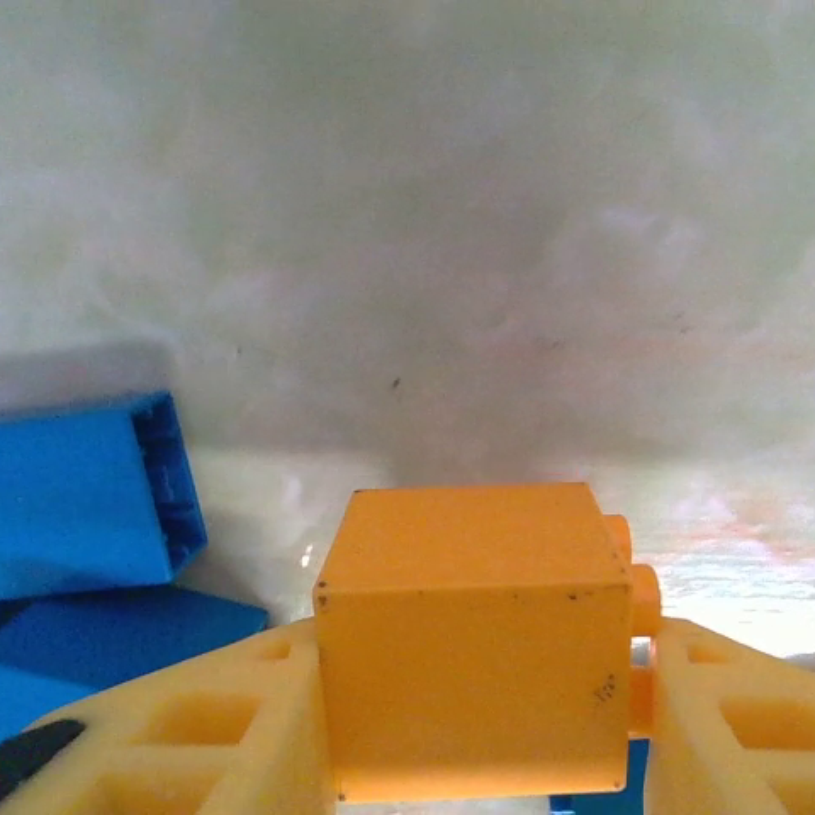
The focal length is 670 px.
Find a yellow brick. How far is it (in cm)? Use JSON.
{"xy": [472, 637], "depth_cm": 8.0}
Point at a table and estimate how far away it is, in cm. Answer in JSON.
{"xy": [617, 255], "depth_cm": 11.6}
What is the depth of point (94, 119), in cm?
11.3
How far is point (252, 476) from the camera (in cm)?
12.8
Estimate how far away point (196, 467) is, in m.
0.127
